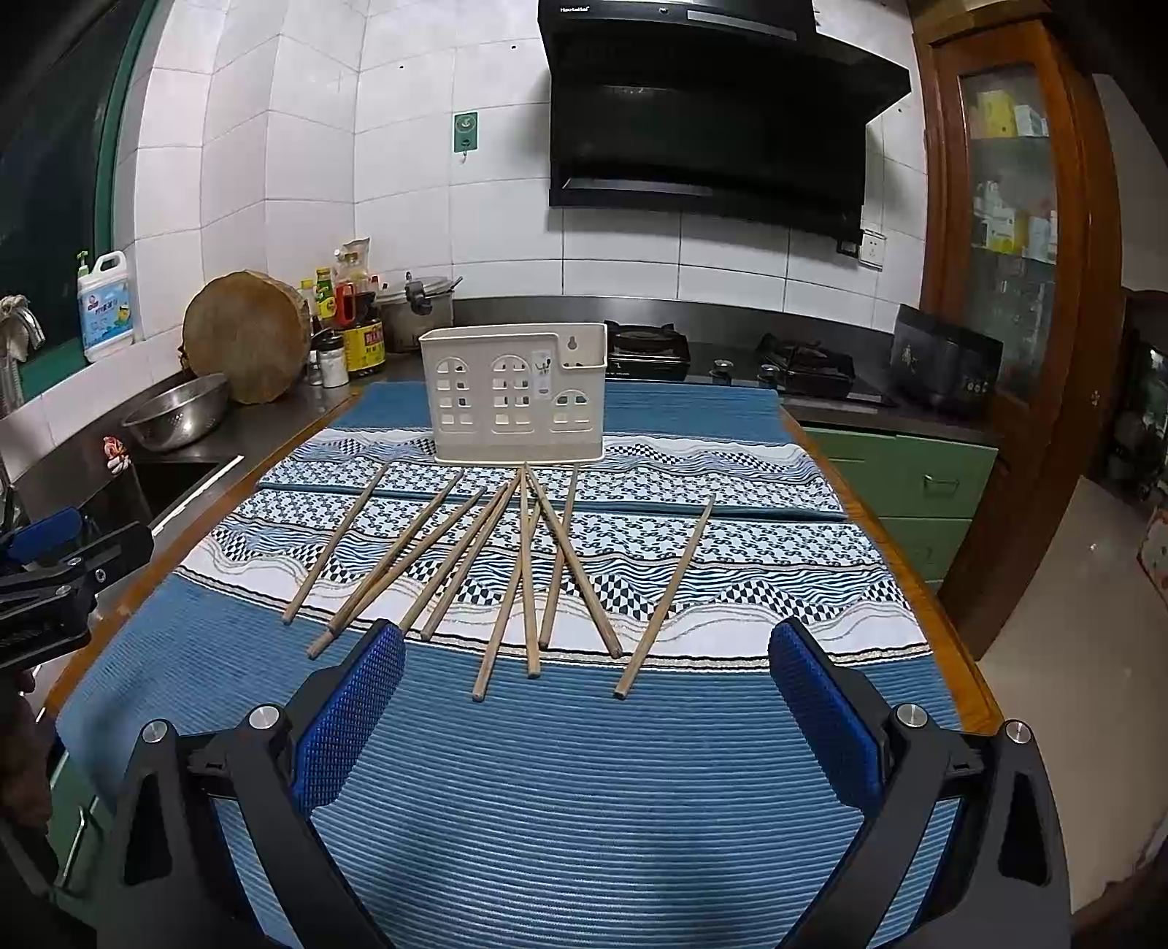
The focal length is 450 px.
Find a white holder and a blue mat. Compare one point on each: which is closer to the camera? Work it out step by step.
White holder: pixel (515, 395), depth ≈ 44.8 cm
Blue mat: pixel (585, 767), depth ≈ 20.5 cm
Depths: 20.5 < 44.8
Closer to the camera: blue mat
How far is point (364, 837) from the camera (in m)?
0.157
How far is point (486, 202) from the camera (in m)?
1.059
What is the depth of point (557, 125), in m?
0.875
